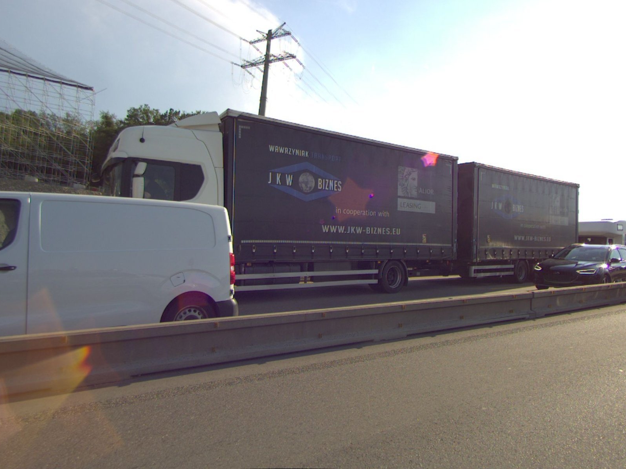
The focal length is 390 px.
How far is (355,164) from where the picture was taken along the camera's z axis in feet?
33.3

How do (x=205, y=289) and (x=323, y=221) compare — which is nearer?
(x=205, y=289)

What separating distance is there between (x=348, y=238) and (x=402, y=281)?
2.46 m

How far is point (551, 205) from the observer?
16.3 metres

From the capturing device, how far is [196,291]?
4.82 metres

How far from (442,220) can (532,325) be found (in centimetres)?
551

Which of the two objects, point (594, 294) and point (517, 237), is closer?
point (594, 294)

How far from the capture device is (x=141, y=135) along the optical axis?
713 centimetres

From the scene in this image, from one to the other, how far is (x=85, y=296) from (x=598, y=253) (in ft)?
48.1

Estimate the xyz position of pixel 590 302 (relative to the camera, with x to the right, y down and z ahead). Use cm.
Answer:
(680, 161, 985)

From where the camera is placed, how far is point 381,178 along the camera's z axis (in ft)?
35.0

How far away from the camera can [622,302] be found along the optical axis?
9.66 m

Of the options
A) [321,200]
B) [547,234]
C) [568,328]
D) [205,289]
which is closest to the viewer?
[205,289]

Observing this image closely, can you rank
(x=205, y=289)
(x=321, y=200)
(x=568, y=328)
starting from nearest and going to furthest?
(x=205, y=289), (x=568, y=328), (x=321, y=200)

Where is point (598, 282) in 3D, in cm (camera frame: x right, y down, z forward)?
(718, 117, 1013)

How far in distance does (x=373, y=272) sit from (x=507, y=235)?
6615 mm

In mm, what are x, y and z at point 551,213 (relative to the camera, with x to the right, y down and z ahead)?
(9713, -825, 16306)

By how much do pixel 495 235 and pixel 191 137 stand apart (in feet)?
35.5

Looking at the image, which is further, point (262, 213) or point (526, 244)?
point (526, 244)

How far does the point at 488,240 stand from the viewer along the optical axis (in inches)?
533

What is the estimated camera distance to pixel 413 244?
1142 centimetres

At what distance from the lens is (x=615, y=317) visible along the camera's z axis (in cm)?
792

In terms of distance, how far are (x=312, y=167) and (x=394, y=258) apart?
143 inches
